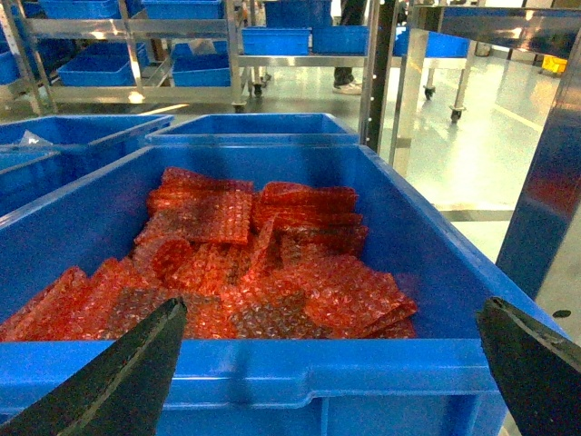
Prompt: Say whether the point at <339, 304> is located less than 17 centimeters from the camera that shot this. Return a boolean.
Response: False

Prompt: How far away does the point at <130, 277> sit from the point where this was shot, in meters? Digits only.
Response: 0.329

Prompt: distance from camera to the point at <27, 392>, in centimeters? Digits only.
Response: 13.9

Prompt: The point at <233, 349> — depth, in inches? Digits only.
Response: 6.0

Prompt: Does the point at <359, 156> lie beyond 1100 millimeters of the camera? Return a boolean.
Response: False

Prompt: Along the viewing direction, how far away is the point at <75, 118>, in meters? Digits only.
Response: 0.999

